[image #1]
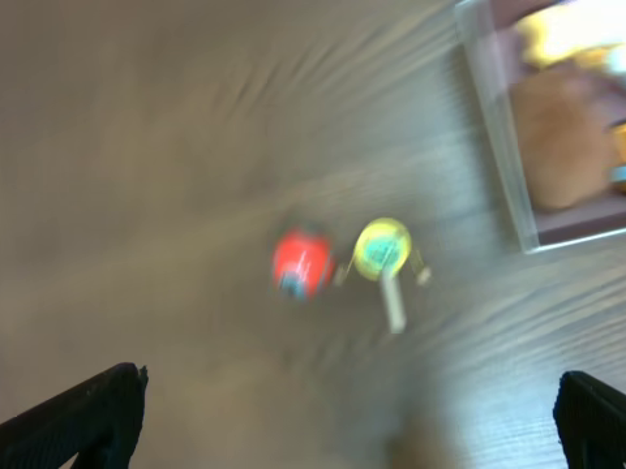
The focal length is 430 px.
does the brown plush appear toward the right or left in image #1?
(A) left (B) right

(B) right

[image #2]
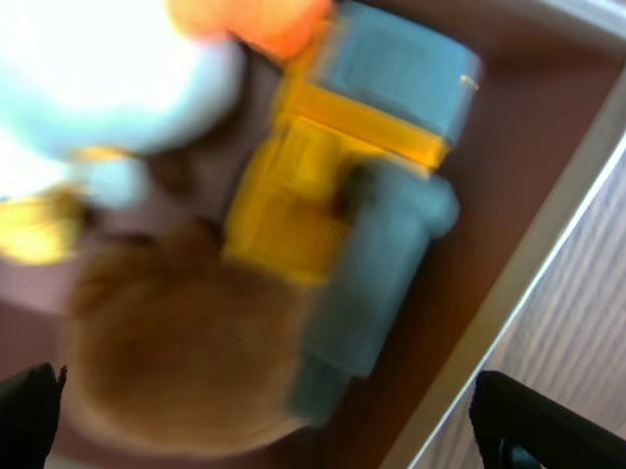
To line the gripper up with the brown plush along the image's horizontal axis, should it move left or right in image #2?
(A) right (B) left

(B) left

